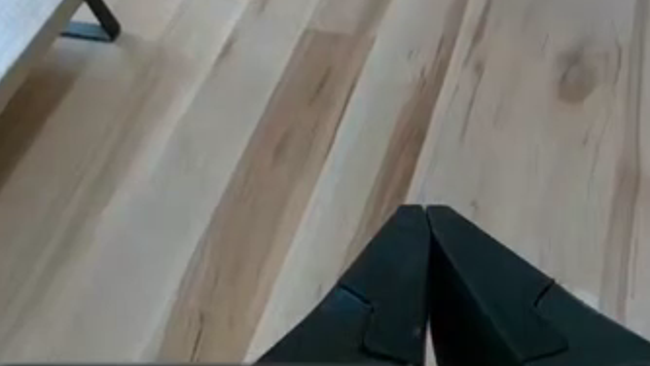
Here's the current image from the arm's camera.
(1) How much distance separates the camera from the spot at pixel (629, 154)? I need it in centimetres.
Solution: approx. 27.7 cm
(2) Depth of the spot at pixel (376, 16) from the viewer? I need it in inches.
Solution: approx. 14.0 in
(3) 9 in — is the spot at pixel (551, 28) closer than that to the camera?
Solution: no
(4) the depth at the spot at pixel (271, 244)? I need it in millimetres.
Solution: approx. 295 mm
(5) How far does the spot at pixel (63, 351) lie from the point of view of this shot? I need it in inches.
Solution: approx. 11.5 in
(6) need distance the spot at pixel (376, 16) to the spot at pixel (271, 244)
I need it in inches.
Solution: approx. 5.8 in
